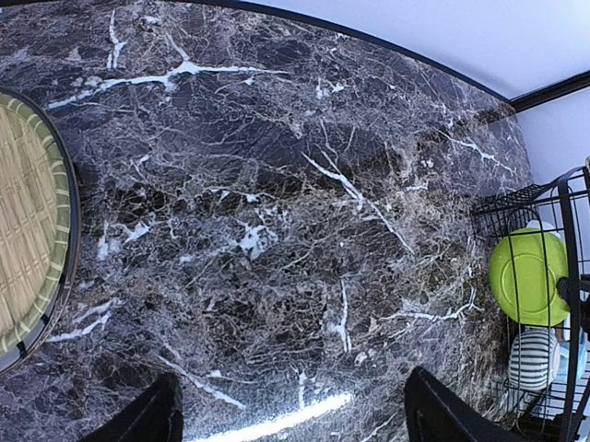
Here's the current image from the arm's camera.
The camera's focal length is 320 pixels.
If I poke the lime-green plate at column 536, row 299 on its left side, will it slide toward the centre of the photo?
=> no
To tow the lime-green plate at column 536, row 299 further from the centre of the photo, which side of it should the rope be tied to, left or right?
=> right
